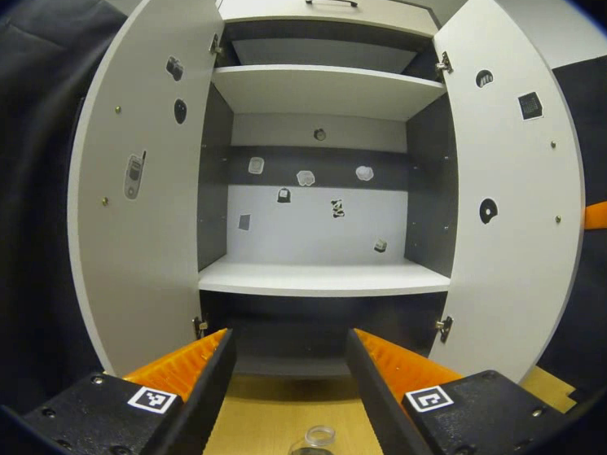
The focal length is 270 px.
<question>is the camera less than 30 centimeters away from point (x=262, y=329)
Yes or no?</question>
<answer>no</answer>
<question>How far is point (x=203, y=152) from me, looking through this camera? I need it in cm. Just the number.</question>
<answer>44.5</answer>
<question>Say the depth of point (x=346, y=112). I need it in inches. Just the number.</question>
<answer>24.6</answer>
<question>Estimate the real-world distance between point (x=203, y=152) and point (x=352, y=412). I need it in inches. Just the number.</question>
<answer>27.8</answer>
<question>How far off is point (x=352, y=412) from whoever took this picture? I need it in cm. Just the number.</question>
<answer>44.2</answer>
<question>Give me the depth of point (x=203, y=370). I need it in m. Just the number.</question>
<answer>0.096</answer>
